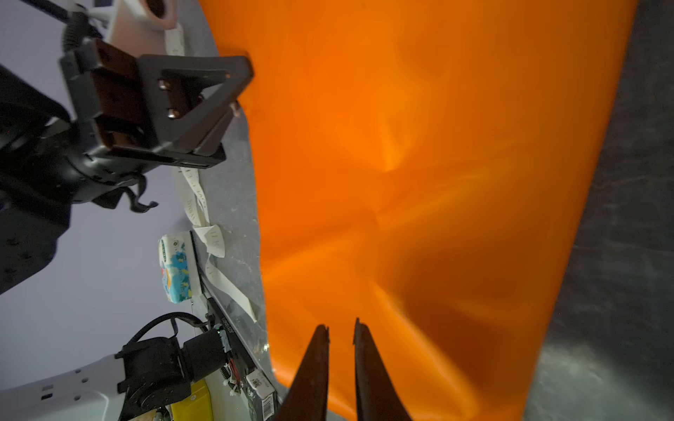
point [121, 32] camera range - 0.181 meters
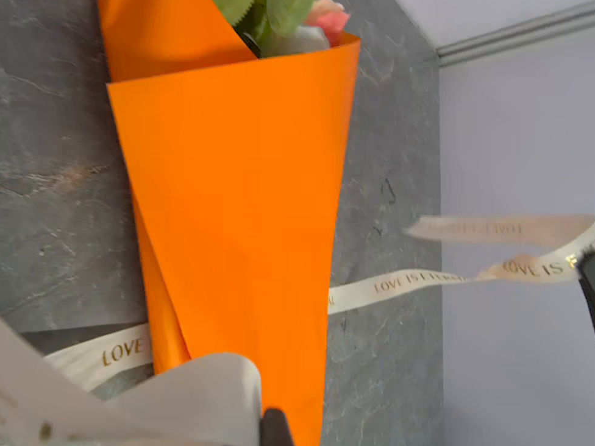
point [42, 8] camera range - 0.219 meters
